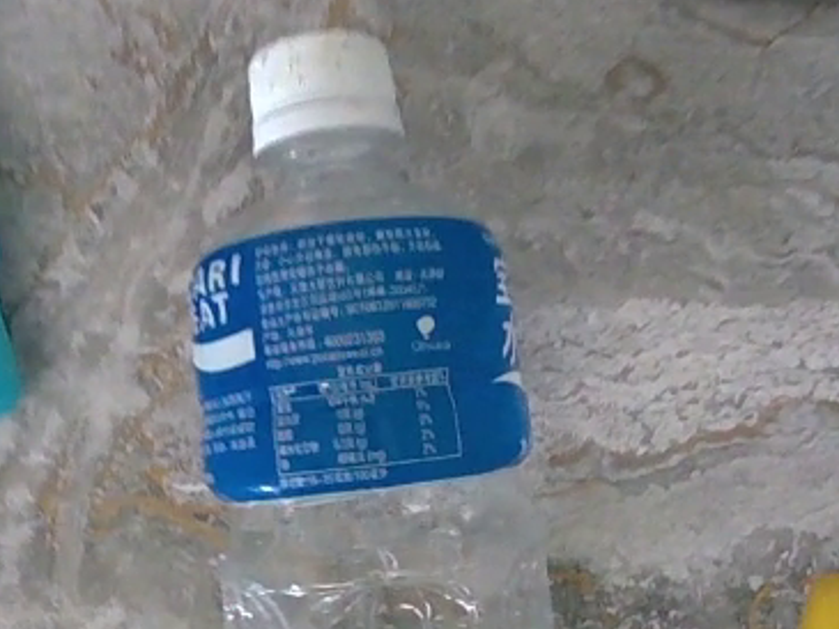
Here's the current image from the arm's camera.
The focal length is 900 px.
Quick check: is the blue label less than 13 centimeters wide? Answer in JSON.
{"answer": true}

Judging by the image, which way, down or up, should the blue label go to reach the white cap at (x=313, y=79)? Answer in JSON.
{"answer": "up"}

